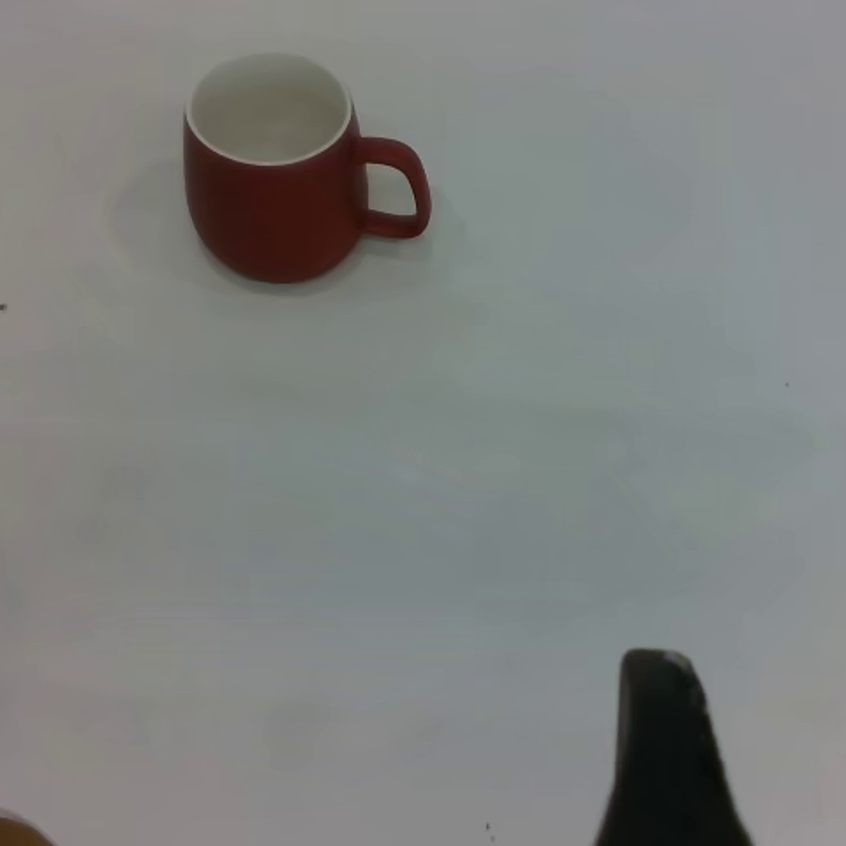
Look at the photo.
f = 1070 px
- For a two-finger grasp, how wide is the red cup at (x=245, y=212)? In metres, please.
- approximately 0.095 m
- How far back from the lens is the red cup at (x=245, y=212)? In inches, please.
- approximately 20.7 in
